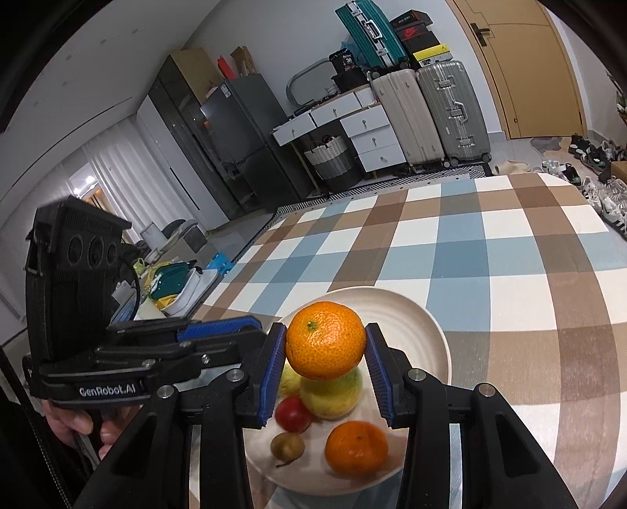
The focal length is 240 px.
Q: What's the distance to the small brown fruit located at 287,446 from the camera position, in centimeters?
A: Looks like 14.5 cm.
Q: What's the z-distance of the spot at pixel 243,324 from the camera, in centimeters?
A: 14.2 cm.
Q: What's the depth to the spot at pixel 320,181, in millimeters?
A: Roughly 2123 mm from the viewpoint.
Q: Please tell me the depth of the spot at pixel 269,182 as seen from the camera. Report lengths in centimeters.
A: Somewhere near 216.1 cm.
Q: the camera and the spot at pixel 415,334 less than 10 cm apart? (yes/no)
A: no
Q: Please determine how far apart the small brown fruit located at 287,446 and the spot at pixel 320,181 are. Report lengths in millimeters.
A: Close to 2205 mm.
